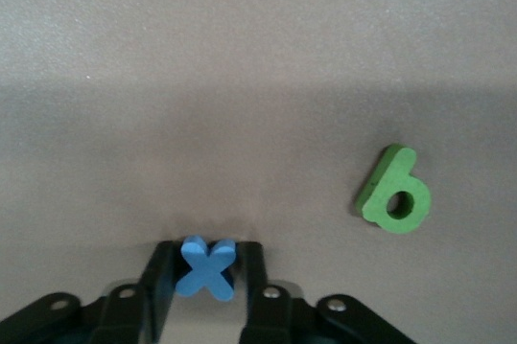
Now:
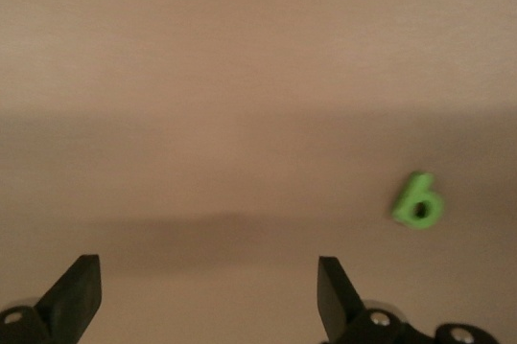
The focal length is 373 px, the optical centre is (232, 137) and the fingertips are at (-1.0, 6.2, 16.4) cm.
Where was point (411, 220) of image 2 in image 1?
[387, 220]
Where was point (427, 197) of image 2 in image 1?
[408, 186]
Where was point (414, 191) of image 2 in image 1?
[390, 174]
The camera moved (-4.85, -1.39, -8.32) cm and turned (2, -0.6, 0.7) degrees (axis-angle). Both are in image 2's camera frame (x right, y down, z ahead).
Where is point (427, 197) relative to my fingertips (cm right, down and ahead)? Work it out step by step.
Match in image 1: (408, 186)
Lens distortion: small
Without the rotation = (408, 186) rotated by (-2, 0.6, -0.7) degrees = (414, 197)
Parallax in x = 414 - 427 = -13 px
Pixels from centre = 414 - 232 = 182 px
Depth = (focal length * move right - pixels from centre * move ahead) / parallax = (373 * (-4.85) - 182 * (-8.32)) / (-13) = (-1809.05 - (-1514.24)) / (-13) = -294.81 / (-13) = 22.7 cm
Right of the camera = (x - centre x) * depth / focal length = (427 - 232) * 22.7 / 373 = 11.9 cm
Down from the camera = (y - centre y) * depth / focal length = (197 - 137) * 22.7 / 373 = 3.7 cm
Offset = (right, down, depth) - fingertips = (11.9, 3.7, 22.7) - (-1.0, 6.2, 16.4) = (12.9, -2.5, 6.3) cm
Is that point where the fingertips would close? no
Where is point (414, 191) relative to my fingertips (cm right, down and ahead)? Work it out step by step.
Match in image 1: (390, 174)
Lens distortion: small, but the shift is too small to rely on once the turn is undone
Depth: about 22.3 cm
Right of the camera = (x - centre x) * depth / focal length = (414 - 232) * 22.3 / 373 = 10.9 cm
Down from the camera = (y - centre y) * depth / focal length = (191 - 137) * 22.3 / 373 = 3.2 cm
Offset = (right, down, depth) - fingertips = (10.9, 3.2, 22.3) - (-1.0, 6.2, 16.4) = (11.9, -3.0, 5.9) cm
Is that point where the fingertips would close? no
